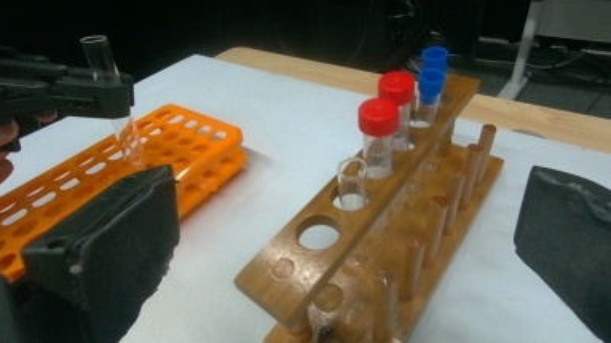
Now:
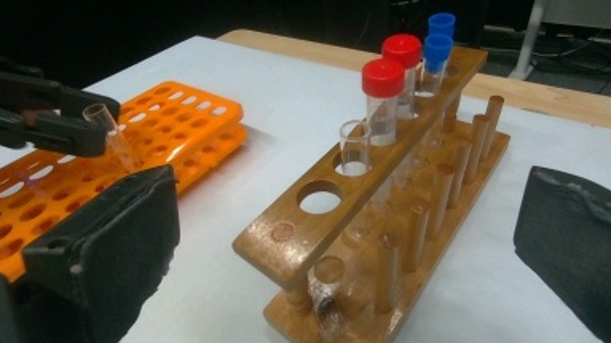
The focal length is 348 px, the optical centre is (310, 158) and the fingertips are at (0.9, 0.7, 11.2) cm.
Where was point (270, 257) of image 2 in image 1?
[271, 294]
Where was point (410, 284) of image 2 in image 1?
[407, 312]
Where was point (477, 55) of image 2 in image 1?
[471, 83]
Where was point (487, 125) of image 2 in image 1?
[480, 154]
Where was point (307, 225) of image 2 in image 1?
[306, 261]
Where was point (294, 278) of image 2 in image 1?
[295, 315]
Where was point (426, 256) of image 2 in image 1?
[423, 283]
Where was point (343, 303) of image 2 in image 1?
[342, 333]
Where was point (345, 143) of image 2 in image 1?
[342, 178]
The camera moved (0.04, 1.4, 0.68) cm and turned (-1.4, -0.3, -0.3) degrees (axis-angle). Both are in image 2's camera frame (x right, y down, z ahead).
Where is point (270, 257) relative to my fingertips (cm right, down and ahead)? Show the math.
Same point in image 1: (271, 294)
Lens distortion: small
Corrected for the turn = (271, 294) rotated by (1.4, 0.3, 0.3) degrees = (273, 284)
Parallax in y = 284 - 257 = 27 px
Pixels from centre = 284 - 158 = 126 px
Depth = (focal length * move down - pixels from centre * move ahead) / parallax = (348 * 1.4 - 126 * 0.68) / 27 = (487.2 - 85.68) / 27 = 401.52 / 27 = 14.9 cm
Right of the camera = (x - centre x) * depth / focal length = (270 - 310) * 14.9 / 348 = -1.7 cm
Down from the camera = (y - centre y) * depth / focal length = (257 - 158) * 14.9 / 348 = 4.2 cm
From the fingertips = (right, down, depth) - fingertips = (-1.7, 4.2, 14.9) - (0.9, 0.7, 11.2) = (-2.6, 3.5, 3.7) cm
Between the fingers? no
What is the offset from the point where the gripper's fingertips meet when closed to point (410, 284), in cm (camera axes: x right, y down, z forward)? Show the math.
Same point in image 1: (407, 312)
Lens distortion: small
Corrected for the turn = (407, 312) rotated by (1.4, 0.3, 0.3) degrees = (407, 303)
Parallax in y = 303 - 284 = 19 px
Pixels from centre = 303 - 158 = 145 px
Depth = (focal length * move down - pixels from centre * move ahead) / parallax = (348 * 1.4 - 145 * 0.68) / 19 = (487.2 - 98.6) / 19 = 388.6 / 19 = 20.5 cm
Right of the camera = (x - centre x) * depth / focal length = (410 - 310) * 20.5 / 348 = 5.9 cm
Down from the camera = (y - centre y) * depth / focal length = (284 - 158) * 20.5 / 348 = 7.4 cm
From the fingertips = (right, down, depth) - fingertips = (5.9, 7.4, 20.5) - (0.9, 0.7, 11.2) = (5.0, 6.7, 9.3) cm
Between the fingers? no
